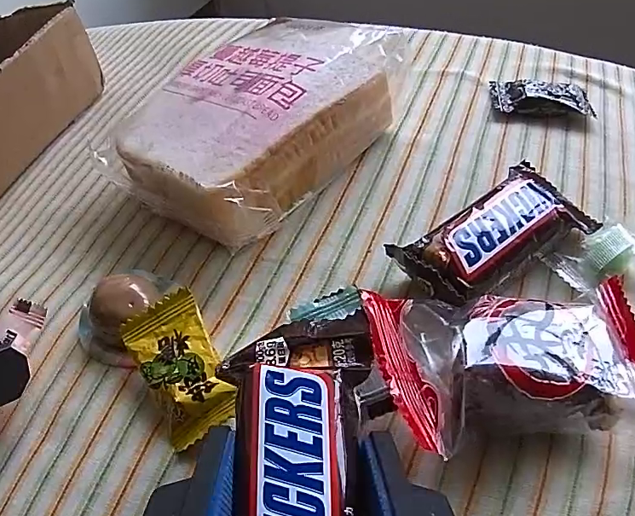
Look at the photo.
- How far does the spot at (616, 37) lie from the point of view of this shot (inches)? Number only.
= 22.2
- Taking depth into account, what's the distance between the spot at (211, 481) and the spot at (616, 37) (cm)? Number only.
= 71.1
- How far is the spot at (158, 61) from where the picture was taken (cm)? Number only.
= 32.2
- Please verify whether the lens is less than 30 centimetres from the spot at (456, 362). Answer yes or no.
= yes
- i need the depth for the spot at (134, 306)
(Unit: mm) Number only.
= 167
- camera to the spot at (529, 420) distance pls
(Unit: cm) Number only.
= 12.4
